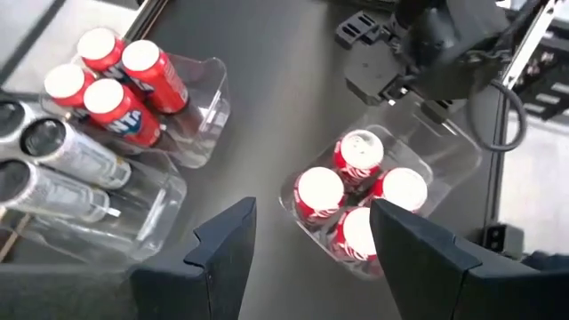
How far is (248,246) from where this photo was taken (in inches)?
3.65

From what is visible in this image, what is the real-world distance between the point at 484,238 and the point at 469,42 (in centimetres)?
36.2

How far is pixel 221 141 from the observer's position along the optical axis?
0.522m

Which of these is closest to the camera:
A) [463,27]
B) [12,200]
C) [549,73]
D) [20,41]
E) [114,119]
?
[463,27]

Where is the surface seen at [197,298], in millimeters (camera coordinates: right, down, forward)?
(-17, 26, 55)

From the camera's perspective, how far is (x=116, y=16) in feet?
5.609

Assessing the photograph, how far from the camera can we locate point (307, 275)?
446 millimetres

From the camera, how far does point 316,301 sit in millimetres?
433

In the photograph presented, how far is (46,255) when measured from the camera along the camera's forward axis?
0.457 metres

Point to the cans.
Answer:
[360,155]

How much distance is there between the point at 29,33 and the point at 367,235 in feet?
7.406

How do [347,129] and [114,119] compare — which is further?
[347,129]

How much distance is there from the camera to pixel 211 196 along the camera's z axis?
0.488 m

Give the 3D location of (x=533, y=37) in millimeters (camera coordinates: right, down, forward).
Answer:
(447, -227, 517)

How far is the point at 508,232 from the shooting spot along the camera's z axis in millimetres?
414

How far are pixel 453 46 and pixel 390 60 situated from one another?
8.9cm

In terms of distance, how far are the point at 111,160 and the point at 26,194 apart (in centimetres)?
12.0

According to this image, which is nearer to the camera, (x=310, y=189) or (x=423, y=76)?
(x=423, y=76)
